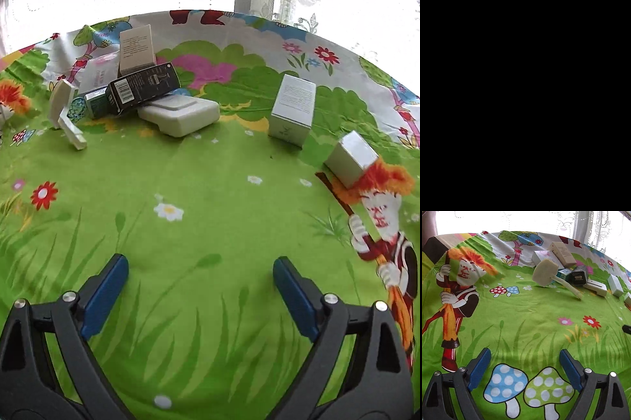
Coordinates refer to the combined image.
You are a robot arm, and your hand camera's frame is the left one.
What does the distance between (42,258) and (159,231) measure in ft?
0.319

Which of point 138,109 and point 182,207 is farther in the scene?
point 138,109

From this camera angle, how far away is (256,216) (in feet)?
0.469

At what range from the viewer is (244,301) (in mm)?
109

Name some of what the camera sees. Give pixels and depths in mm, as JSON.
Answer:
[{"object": "tall white box", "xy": [294, 108], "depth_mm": 170}, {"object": "cream case", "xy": [180, 114], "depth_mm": 170}, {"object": "black box", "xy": [144, 86], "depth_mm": 185}, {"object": "small white box", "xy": [350, 158], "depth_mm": 147}]

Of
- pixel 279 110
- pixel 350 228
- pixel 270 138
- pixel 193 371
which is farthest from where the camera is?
pixel 270 138

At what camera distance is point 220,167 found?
6.61 inches

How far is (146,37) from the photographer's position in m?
0.199

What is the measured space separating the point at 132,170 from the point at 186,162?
0.047 m

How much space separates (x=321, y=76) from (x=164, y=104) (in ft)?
0.773

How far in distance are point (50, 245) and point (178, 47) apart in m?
0.330

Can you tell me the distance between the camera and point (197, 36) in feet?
0.768

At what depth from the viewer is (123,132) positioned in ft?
0.633

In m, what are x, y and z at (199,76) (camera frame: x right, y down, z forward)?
(-0.012, -0.194, 0.243)

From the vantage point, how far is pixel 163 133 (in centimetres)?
19.1

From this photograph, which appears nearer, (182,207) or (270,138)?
(182,207)

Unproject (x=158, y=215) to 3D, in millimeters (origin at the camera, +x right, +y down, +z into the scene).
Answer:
(-36, 4, 138)

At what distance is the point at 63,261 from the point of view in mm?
110
